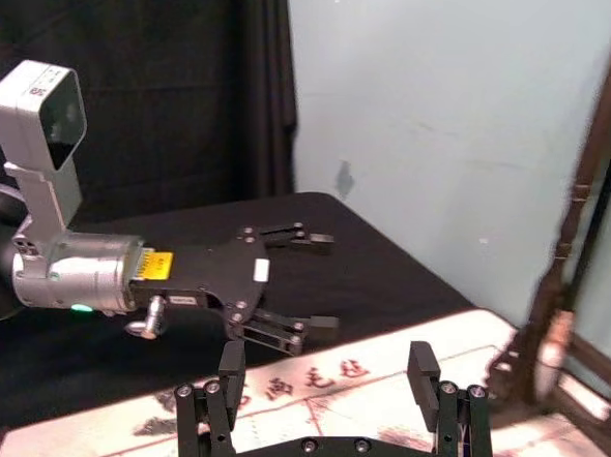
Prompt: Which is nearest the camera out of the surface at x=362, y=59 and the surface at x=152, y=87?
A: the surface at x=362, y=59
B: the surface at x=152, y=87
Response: A

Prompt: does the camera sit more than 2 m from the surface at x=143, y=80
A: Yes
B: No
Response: B

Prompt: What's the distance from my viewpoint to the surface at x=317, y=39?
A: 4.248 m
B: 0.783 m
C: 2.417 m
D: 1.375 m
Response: B

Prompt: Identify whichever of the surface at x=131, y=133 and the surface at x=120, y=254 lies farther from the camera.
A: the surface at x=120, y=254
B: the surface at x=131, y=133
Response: B

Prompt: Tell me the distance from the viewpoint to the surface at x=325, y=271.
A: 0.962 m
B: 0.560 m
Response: B

